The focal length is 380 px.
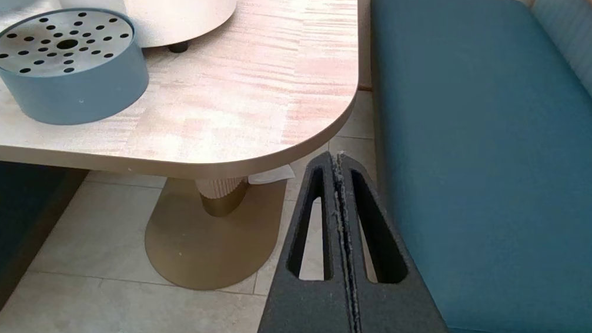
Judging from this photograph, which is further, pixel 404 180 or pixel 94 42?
pixel 404 180

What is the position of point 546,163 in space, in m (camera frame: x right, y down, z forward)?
(0.477, -0.005, 0.712)

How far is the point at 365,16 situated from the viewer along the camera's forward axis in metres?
1.38

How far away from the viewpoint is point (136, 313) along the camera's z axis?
932mm

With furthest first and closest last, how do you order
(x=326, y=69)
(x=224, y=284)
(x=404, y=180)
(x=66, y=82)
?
(x=224, y=284), (x=404, y=180), (x=326, y=69), (x=66, y=82)

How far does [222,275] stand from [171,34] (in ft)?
2.42

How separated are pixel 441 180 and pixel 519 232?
0.15 m

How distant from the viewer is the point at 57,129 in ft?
1.08

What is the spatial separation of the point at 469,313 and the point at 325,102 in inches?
14.99

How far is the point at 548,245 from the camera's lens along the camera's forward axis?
593 millimetres

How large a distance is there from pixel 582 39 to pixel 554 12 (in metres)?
0.17

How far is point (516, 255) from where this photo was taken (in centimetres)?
57.8

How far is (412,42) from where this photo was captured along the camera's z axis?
101.8cm

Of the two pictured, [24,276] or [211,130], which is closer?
[211,130]

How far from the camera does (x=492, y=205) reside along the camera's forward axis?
2.107ft

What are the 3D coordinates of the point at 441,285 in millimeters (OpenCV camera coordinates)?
(214, 175, 548)

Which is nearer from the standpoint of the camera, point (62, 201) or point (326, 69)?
point (326, 69)

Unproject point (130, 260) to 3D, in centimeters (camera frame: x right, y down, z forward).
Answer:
(-46.2, 26.0, 103.1)

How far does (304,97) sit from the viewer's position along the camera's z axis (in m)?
0.37

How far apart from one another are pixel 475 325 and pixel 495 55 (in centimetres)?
73.2

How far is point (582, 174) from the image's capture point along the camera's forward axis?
27.39 inches

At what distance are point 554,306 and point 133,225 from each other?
3.398 ft

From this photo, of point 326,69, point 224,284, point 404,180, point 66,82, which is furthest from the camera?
point 224,284
